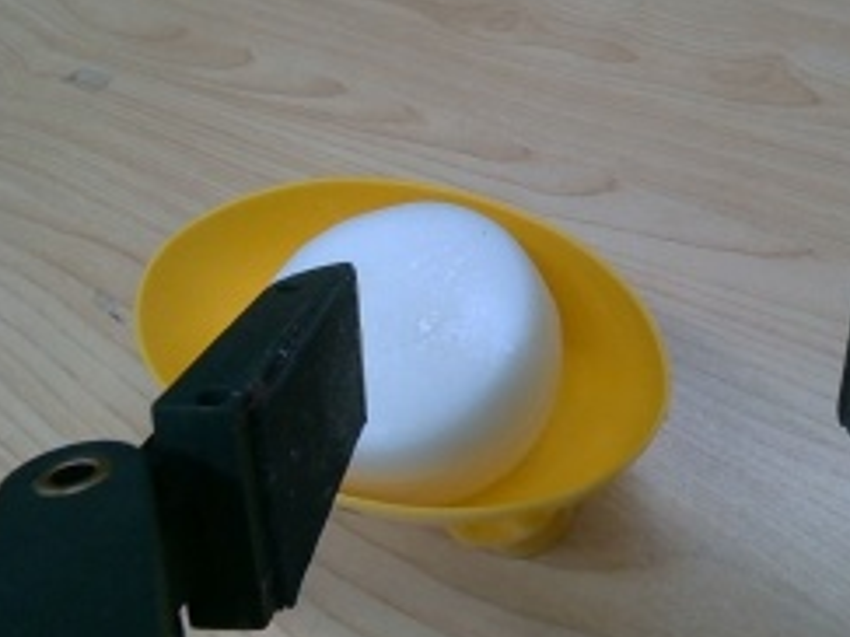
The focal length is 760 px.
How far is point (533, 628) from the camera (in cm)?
18.0
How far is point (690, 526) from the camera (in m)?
0.19
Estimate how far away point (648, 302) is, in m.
0.22
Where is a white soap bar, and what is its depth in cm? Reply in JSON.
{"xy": [463, 330], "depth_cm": 15.2}
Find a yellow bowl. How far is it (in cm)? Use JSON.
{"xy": [215, 264], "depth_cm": 19.1}
